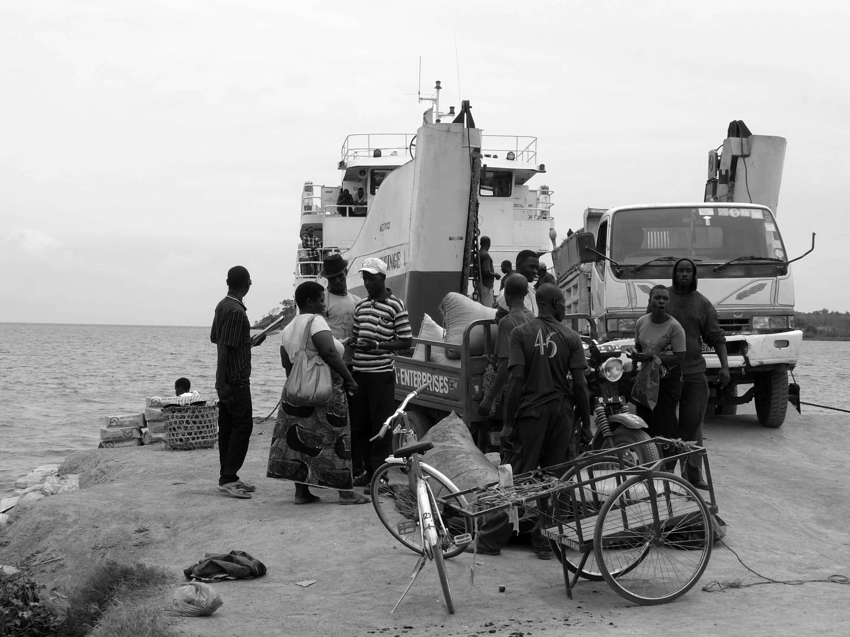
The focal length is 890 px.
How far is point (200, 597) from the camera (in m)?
4.43
